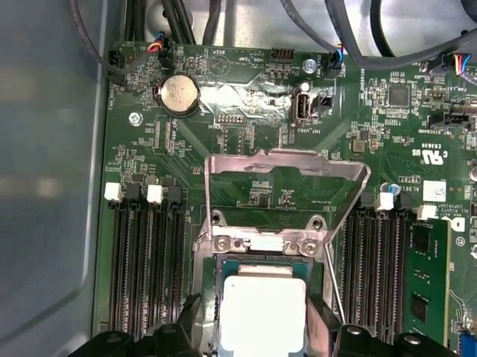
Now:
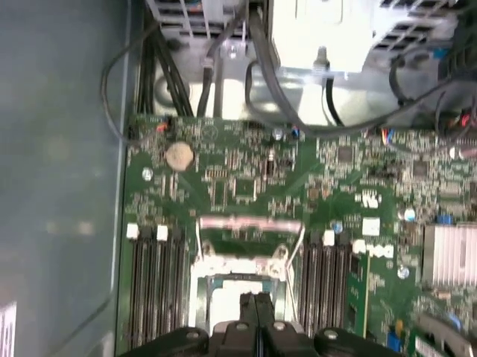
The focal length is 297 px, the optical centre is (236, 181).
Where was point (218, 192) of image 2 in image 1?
[231, 143]
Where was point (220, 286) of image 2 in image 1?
[235, 271]
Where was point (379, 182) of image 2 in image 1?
[444, 131]
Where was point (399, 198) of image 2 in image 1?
[471, 152]
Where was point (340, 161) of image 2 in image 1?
[392, 104]
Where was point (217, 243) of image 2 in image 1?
[229, 211]
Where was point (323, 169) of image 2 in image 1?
[370, 114]
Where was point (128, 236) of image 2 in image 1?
[107, 197]
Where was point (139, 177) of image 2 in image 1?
[125, 123]
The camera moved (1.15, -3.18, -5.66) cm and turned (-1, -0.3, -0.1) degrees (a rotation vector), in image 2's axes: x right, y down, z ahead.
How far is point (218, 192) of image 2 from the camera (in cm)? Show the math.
Same point in image 1: (231, 143)
Lens distortion: small
Corrected for the turn = (231, 143) rotated by (1, 0.3, 0.1) degrees = (233, 138)
Disparity in y = 138 - 192 = -54 px
Pixels from centre = 138 - 181 = -43 px
Depth = (focal length × move down - pixels from centre × move ahead) / disparity = (297 × (-3.18) - (-43) × (-5.66)) / (-54) = (-944.46 - 243.38) / (-54) = -1187.84 / (-54) = 22.0 cm
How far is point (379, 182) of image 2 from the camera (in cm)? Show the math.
Same point in image 1: (444, 131)
Lens distortion: small
Corrected for the turn = (444, 131) rotated by (1, 0.3, 0.1) degrees = (447, 126)
Disparity in x = 447 - 379 = 68 px
Pixels from centre = 447 - 236 = 211 px
Depth = (focal length × move right - pixels from centre × move ahead) / disparity = (297 × 1.15 - 211 × (-5.66)) / 68 = (341.55 - (-1194.26)) / 68 = 1535.81 / 68 = 22.6 cm
